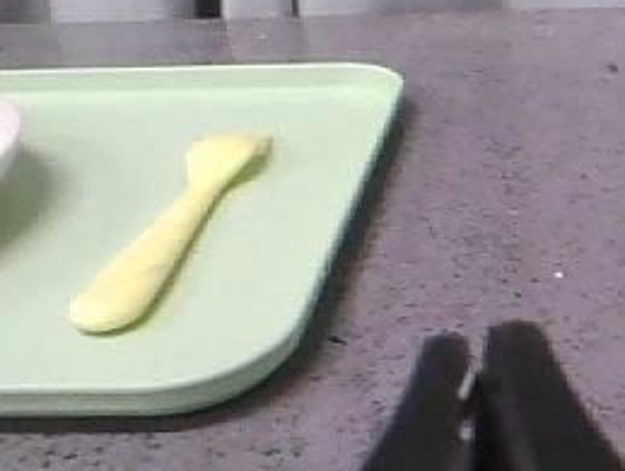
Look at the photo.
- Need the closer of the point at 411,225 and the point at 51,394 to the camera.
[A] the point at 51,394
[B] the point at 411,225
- A
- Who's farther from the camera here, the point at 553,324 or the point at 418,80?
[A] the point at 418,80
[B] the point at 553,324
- A
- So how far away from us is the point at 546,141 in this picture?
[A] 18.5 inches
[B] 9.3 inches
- A
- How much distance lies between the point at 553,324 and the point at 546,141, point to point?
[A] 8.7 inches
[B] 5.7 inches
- B
